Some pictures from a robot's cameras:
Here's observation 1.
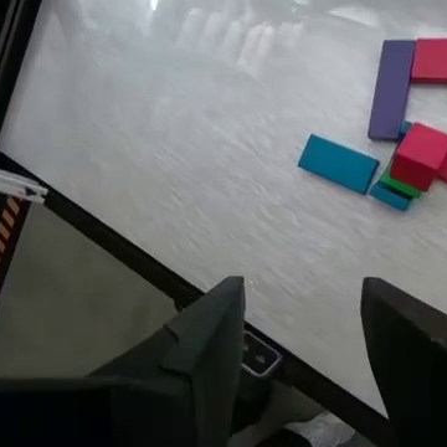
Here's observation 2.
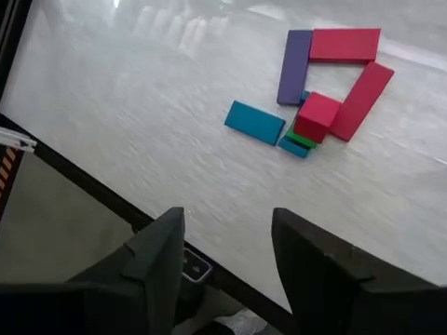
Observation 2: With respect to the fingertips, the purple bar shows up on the right side of the frame.
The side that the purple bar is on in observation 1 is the right.
